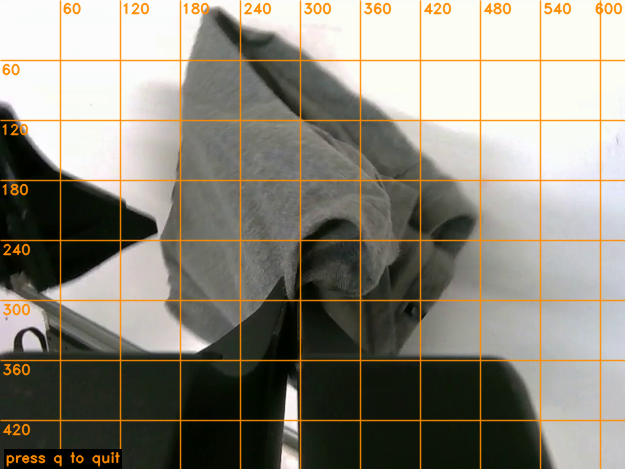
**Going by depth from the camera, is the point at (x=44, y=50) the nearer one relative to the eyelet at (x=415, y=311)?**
no

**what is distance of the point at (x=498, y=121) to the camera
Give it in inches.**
roughly 9.4 in

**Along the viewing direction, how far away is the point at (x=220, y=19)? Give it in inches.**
roughly 10.9 in

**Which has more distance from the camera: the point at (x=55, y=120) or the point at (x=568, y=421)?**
the point at (x=55, y=120)

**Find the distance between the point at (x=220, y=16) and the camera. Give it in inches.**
roughly 10.9 in

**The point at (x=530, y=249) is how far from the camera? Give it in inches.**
roughly 9.9 in

